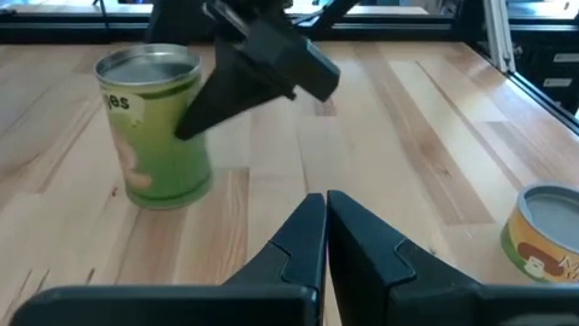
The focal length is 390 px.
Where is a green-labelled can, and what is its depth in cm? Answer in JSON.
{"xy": [158, 131], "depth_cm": 24.6}
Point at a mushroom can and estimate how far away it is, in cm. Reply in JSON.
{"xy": [567, 236], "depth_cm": 23.3}
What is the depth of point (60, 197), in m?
0.287
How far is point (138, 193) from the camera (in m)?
0.276
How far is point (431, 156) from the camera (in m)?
0.342
